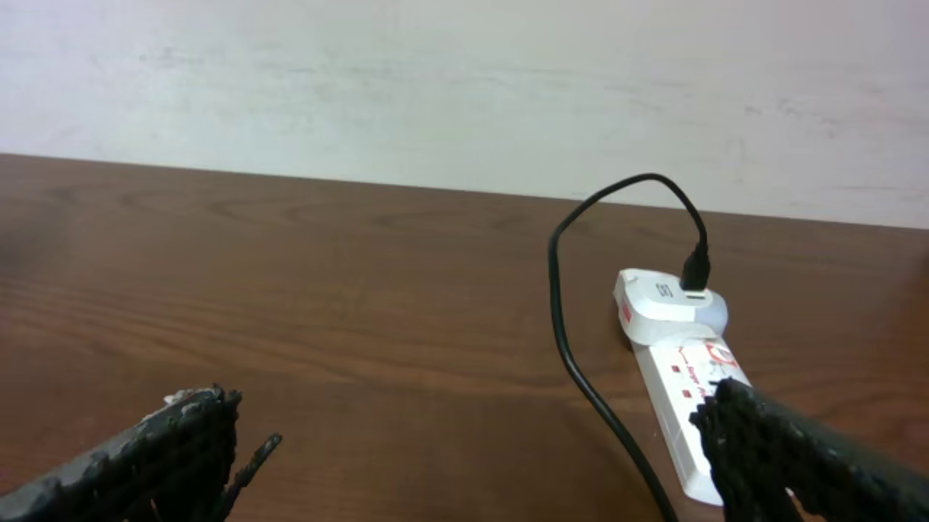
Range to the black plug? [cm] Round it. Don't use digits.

thirty-four centimetres

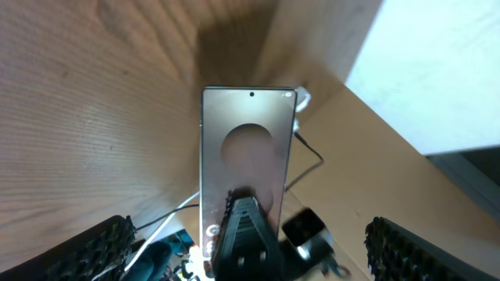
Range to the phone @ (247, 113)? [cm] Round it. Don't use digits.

nineteen centimetres

